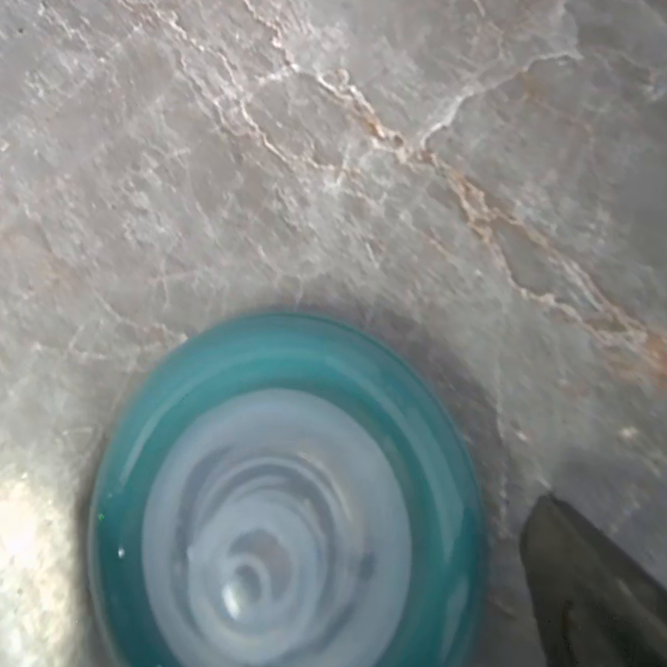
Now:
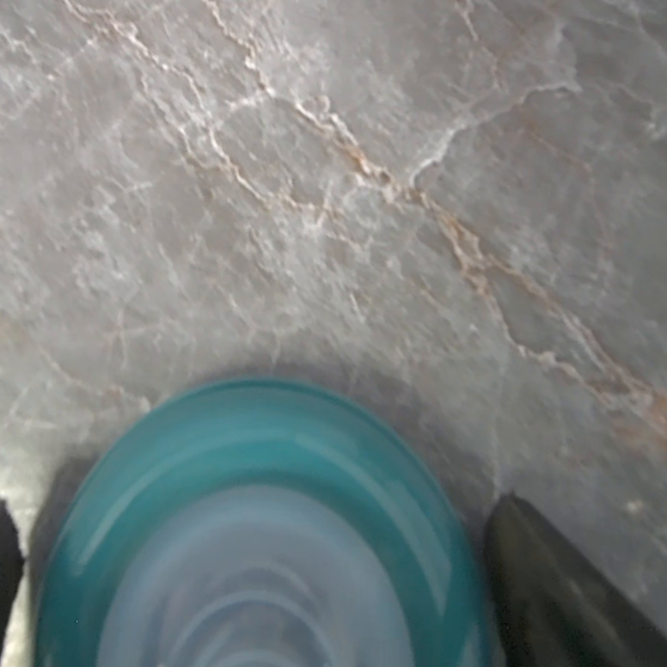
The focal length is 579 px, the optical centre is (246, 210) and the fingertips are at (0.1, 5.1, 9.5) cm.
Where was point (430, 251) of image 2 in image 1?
[439, 205]
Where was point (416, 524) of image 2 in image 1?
[425, 443]
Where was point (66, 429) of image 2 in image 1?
[116, 360]
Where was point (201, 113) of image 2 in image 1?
[233, 87]
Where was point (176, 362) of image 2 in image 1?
[211, 303]
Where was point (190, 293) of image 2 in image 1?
[223, 244]
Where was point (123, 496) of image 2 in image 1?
[164, 400]
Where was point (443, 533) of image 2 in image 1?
[452, 456]
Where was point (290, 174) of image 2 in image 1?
[312, 139]
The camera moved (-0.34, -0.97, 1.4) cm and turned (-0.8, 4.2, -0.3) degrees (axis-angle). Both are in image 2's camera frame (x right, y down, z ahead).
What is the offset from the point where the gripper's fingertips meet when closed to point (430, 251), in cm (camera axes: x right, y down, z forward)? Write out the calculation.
Same point in image 1: (439, 205)
Lens distortion: small
Corrected for the turn = (439, 205) rotated by (0.8, -4.2, 0.3) degrees = (393, 198)
Shift in y = 198 − 251 = -53 px
Pixels from centre = 198 − 210 = -12 px
Depth = (focal length × move down − pixels from centre × move ahead) ÷ shift = (579 × (-0.97) − (-12) × 1.4) ÷ (-53) = (-561.63 − (-16.8)) ÷ (-53) = -544.83 ÷ (-53) = 10.3 cm
Right of the camera = (x − centre x) × depth ÷ focal length = (430 − 246) × 10.3 ÷ 579 = 3.3 cm
Down from the camera = (y − centre y) × depth ÷ focal length = (251 − 210) × 10.3 ÷ 579 = 0.7 cm
From the fingertips = (right, down, depth) − fingertips = (3.3, 0.7, 10.3) − (0.1, 5.1, 9.5) = (3.2, -4.4, 0.8) cm
Between the fingers? no
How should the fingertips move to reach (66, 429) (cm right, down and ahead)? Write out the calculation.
Same point in image 1: (116, 360)
Lens distortion: small
Corrected for the turn = (116, 360) rotated by (0.8, -4.2, 0.3) degrees = (70, 353)
Shift in y = 353 − 429 = -76 px
Pixels from centre = 353 − 210 = 143 px
Depth = (focal length × move down − pixels from centre × move ahead) ÷ shift = (579 × (-0.97) − 143 × 1.4) ÷ (-76) = (-561.63 − 200.2) ÷ (-76) = -761.83 ÷ (-76) = 10.0 cm
Right of the camera ≈ -3.1 cm
Down from the camera ≈ 3.5 cm
From the fingertips = (right, down, depth) − fingertips = (-3.1, 3.5, 10.0) − (0.1, 5.1, 9.5) = (-3.2, -1.6, 0.5) cm
Between the fingers? maybe
